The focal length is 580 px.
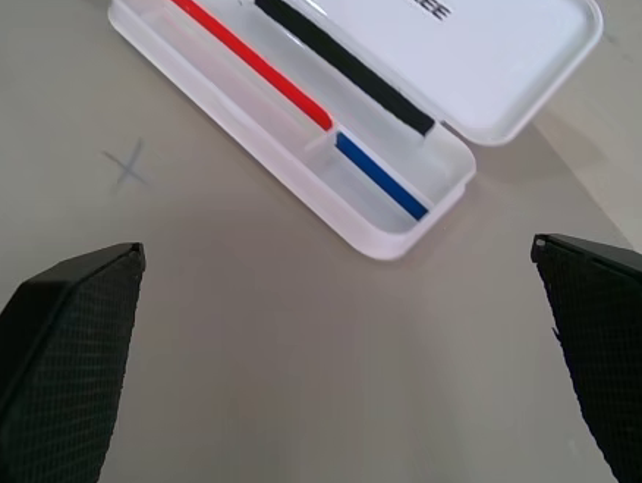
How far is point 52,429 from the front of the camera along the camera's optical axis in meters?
0.066

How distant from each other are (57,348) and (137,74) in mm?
250

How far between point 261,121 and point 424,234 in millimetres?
97

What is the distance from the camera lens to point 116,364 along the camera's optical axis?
0.290 ft

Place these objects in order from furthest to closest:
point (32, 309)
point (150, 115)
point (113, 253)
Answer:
point (150, 115), point (113, 253), point (32, 309)

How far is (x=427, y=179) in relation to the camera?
11.64 inches

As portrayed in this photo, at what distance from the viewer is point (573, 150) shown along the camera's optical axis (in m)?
0.351

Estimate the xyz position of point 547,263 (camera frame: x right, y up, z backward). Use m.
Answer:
(0.039, -0.004, -0.100)

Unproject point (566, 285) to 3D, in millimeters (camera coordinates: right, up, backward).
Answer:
(39, -7, -94)

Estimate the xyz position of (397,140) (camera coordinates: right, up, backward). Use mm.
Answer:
(40, 53, -303)

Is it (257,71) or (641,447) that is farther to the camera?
(257,71)

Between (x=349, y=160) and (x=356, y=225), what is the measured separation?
0.146 feet

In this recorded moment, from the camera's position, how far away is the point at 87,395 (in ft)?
0.249

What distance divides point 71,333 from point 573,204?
0.304 meters

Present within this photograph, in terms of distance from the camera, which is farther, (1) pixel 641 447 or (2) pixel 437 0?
(2) pixel 437 0

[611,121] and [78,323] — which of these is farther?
[611,121]

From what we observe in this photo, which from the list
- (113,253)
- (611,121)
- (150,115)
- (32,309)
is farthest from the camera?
(611,121)

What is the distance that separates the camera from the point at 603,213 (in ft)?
1.060

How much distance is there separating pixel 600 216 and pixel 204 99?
0.222 meters

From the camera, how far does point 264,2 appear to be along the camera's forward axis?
1.066 ft

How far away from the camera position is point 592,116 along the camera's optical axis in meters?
0.380

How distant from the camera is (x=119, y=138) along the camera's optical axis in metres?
0.261

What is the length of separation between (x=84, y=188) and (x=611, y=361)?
21.6cm
